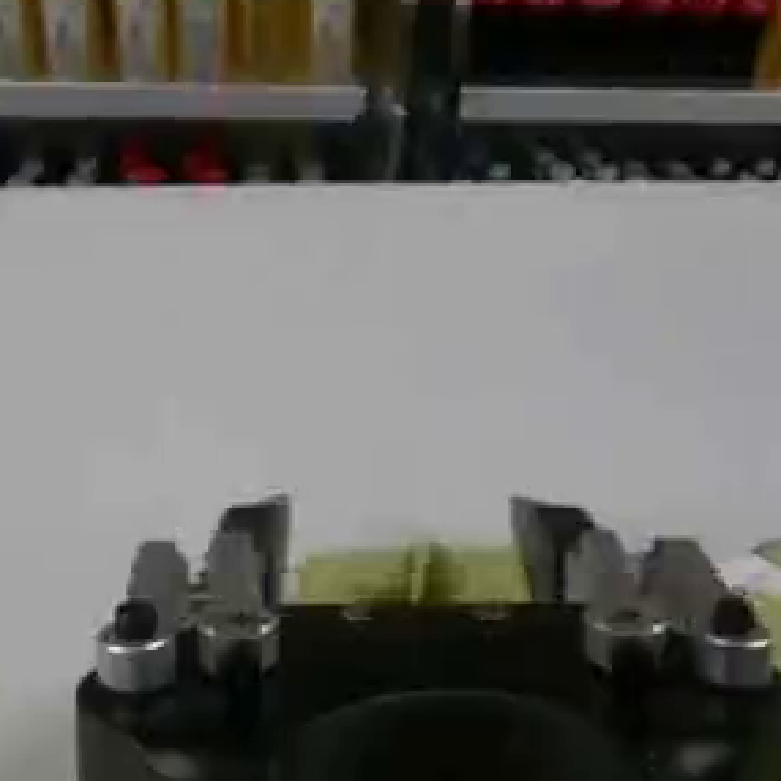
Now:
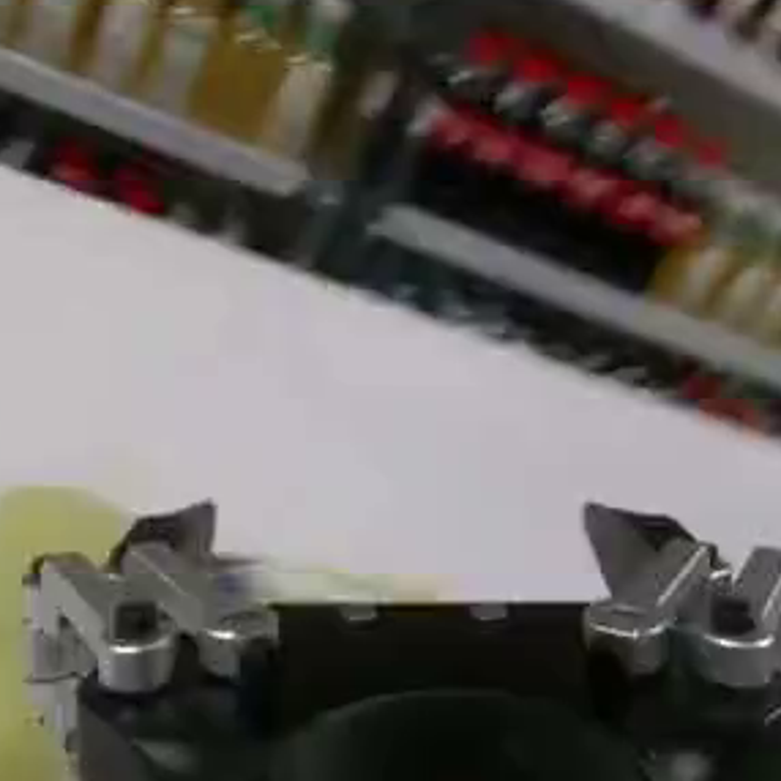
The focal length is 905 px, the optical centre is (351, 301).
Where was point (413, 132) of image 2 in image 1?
[460, 5]
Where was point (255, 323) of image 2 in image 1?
[378, 254]
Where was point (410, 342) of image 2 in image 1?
[541, 217]
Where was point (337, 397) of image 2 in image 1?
[490, 299]
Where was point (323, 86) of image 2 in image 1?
out of view
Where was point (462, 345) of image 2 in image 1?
[594, 200]
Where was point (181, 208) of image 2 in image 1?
[255, 169]
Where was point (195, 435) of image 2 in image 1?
[365, 389]
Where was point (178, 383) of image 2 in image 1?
[328, 342]
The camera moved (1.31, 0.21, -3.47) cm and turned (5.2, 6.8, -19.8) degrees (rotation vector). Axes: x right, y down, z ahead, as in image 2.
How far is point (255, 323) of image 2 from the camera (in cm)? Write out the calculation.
In image 1: (378, 254)
Lens distortion: small
Without the rotation = (378, 254) rotated by (-5.2, -6.8, 19.8) degrees = (273, 328)
Shift in x = 273 - 255 = 18 px
Pixels from centre = 273 - 351 = -78 px
Depth = (focal length × move right - pixels from centre × move ahead) / shift = (905 × 1.31 - (-78) × (-3.47)) / 18 = (1185.55 - 270.66) / 18 = 914.89 / 18 = 50.8 cm
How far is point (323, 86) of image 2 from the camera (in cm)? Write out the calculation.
In image 1: out of view, so can't triangulate
Estimated depth ≈ 109.6 cm
